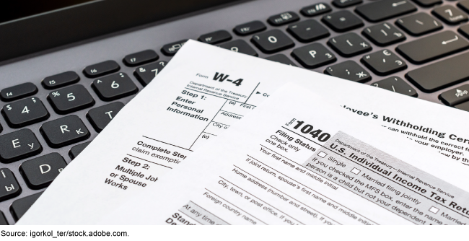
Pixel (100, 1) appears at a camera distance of 267 mm.
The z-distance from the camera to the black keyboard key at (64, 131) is 233 mm.
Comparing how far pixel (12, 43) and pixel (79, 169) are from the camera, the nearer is pixel (79, 169).
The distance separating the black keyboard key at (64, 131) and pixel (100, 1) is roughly 63 mm.
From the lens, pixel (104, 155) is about 224 mm away.
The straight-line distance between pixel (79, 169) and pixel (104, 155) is 10 mm.
